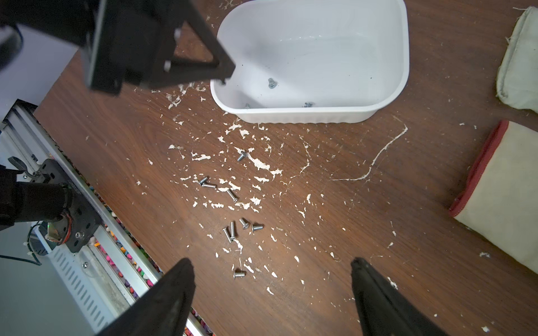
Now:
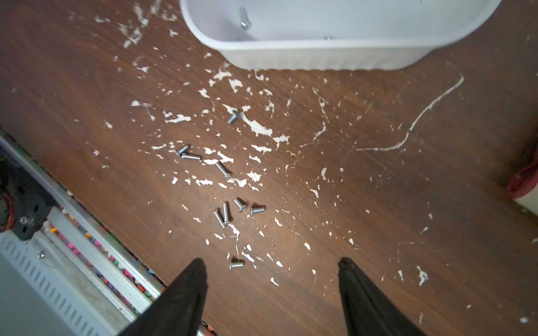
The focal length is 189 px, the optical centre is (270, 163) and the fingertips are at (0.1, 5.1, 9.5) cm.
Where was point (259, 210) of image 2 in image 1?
[259, 228]
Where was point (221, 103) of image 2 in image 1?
[233, 146]
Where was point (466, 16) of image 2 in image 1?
[391, 90]
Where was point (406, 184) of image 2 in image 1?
[372, 206]
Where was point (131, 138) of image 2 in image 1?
[166, 171]
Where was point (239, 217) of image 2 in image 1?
[242, 234]
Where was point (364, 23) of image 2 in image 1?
[330, 93]
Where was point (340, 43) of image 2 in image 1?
[309, 109]
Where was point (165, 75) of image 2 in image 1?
[194, 127]
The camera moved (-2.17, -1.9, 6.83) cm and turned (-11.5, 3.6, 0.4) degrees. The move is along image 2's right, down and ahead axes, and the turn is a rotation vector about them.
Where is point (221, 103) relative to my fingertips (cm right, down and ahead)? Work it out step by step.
Same point in image 1: (233, 146)
Lens distortion: small
Without the rotation = (233, 146) rotated by (11.5, -3.6, -0.4) degrees = (218, 106)
Shift in x = 218 - 221 = -3 px, too small to triangulate
Depth by eye ~ 23.0 cm
Right of the camera ~ -6.0 cm
Down from the camera ~ -6.8 cm
Offset = (right, down, depth) - fingertips = (-6.0, -6.8, 23.0) - (0.1, 5.1, 9.5) = (-6.1, -11.9, 13.5) cm
Between the fingers? no
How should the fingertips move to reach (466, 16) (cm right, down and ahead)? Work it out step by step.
Same point in image 1: (391, 90)
Lens distortion: small
Without the rotation = (391, 90) rotated by (11.5, -3.6, -0.4) degrees = (386, 45)
Shift in x = 386 - 466 = -80 px
Pixels from centre = 386 - 270 = 116 px
Depth = (focal length * move right - pixels from centre * move ahead) / shift = (189 * (-2.17) - 116 * 6.83) / (-80) = (-410.13 - 792.28) / (-80) = -1202.41 / (-80) = 15.0 cm
Right of the camera ~ 15.7 cm
Down from the camera ~ -10.9 cm
Offset = (right, down, depth) - fingertips = (15.7, -10.9, 15.0) - (0.1, 5.1, 9.5) = (15.6, -16.0, 5.5) cm
Between the fingers? no
